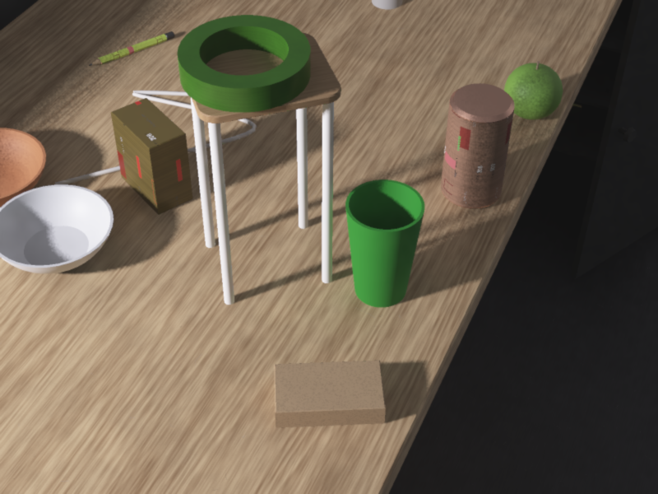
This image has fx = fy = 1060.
the box at (x=328, y=393) camera distance	93 centimetres
the can at (x=476, y=145) camera distance	107 centimetres
the point at (x=622, y=209) camera distance	210 centimetres
the pencil at (x=133, y=48) camera distance	135 centimetres
the point at (x=116, y=137) camera distance	113 centimetres
the point at (x=342, y=219) camera distance	112 centimetres
estimated 3D distance, the pencil at (x=133, y=48) to the can at (x=476, y=145)	51 centimetres
closer one (the point at (x=67, y=479), the point at (x=125, y=92))	the point at (x=67, y=479)
